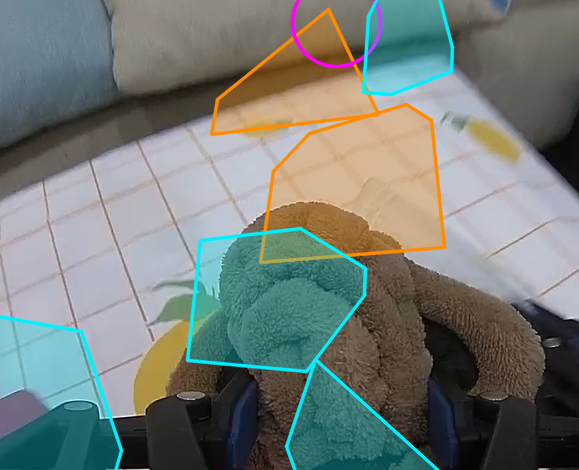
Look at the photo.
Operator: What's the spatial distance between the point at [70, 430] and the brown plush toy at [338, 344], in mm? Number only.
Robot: 65
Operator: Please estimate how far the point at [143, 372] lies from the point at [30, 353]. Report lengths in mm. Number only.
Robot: 89
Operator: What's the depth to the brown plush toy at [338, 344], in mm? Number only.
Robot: 121
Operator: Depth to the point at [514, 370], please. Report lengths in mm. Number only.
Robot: 136
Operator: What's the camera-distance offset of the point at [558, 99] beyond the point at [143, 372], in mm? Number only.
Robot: 418
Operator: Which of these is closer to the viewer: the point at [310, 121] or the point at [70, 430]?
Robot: point at [70, 430]
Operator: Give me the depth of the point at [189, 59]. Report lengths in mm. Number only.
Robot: 457
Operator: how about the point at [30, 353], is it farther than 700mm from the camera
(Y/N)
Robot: N
